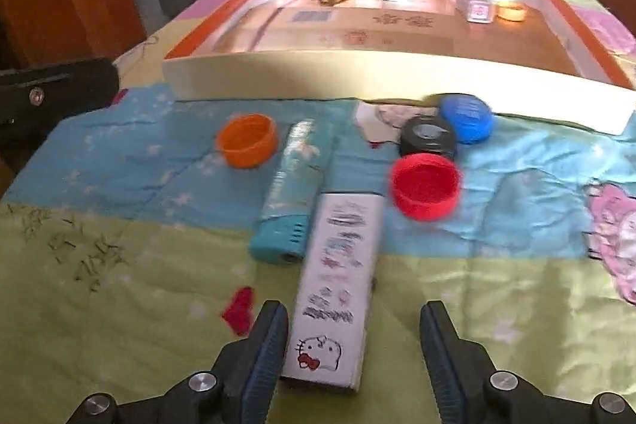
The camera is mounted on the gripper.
Q1. check: width of the red cap at (425, 181) < 2.4 inches? True or false?
A1. true

Q2. Which is nearer to us in this shot, the white Hello Kitty box or the red cap at (425, 181)?
A2. the white Hello Kitty box

Q3. If you stretched a string from the red cap at (425, 181) straight to the white Hello Kitty box at (325, 349), how long would it be?
A3. 3.3 inches

